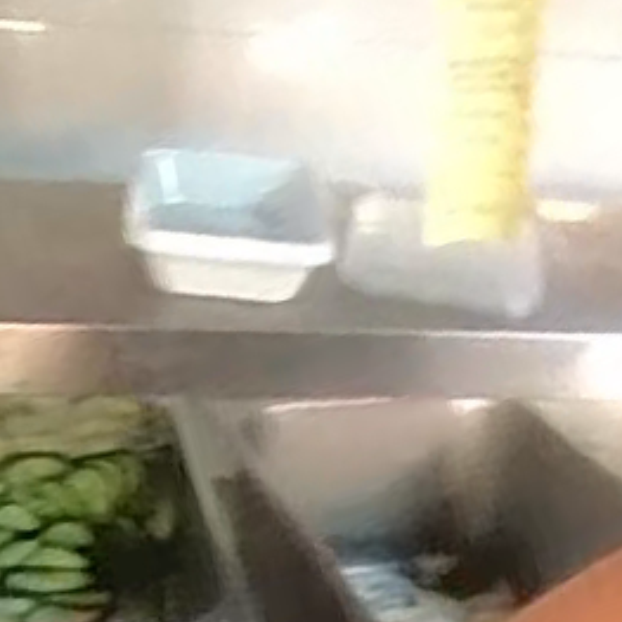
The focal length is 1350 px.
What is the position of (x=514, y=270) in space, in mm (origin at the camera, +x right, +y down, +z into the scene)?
(119, -23, 814)

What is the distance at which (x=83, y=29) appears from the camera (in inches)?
38.66

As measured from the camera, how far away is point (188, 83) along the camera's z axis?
1052 millimetres

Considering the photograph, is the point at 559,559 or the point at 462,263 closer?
the point at 462,263

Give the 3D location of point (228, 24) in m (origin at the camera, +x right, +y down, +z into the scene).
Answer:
(-0.062, -0.209, 1.021)

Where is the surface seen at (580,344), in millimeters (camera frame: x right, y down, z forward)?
(152, 20, 782)

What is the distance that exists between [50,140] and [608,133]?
0.463 metres

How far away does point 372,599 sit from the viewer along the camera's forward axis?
1043mm

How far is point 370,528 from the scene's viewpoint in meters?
1.029

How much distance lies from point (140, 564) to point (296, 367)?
0.779 ft

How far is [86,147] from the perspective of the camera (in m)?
1.067

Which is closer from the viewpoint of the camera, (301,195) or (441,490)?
(301,195)

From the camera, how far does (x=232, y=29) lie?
1.025m

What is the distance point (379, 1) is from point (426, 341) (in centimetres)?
37.3

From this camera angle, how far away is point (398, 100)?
1099 millimetres

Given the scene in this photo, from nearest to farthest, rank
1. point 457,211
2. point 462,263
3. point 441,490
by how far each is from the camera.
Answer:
point 457,211 < point 462,263 < point 441,490

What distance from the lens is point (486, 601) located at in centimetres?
103.5

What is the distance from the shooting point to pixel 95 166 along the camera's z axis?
108.1 centimetres

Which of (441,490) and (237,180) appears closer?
(237,180)

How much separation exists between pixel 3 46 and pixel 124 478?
0.321m

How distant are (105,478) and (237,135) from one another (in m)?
0.315

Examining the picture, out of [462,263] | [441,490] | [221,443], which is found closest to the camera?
[462,263]

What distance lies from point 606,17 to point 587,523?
40.6cm
